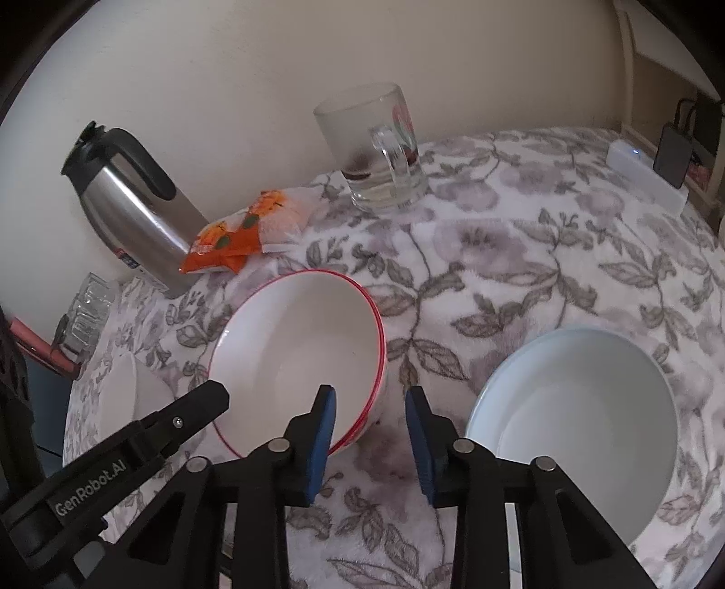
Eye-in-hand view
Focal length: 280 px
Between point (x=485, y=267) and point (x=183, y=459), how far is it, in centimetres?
roughly 31.6 centimetres
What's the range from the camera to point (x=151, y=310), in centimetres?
roughly 35.0 centimetres
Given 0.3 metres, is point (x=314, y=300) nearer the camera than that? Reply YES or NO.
YES
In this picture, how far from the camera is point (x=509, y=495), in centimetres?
roughly 6.4 centimetres
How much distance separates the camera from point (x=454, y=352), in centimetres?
roughly 17.2 centimetres
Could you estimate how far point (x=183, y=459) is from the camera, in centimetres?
roughly 19.9 centimetres
